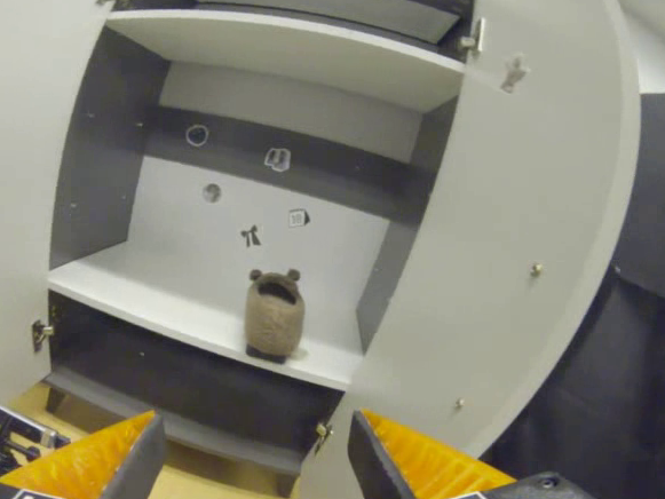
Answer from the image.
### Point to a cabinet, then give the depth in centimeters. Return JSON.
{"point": [255, 202], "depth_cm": 68.3}

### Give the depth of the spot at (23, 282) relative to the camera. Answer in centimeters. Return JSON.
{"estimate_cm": 35.4}

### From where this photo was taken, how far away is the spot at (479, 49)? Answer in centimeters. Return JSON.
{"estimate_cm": 31.8}

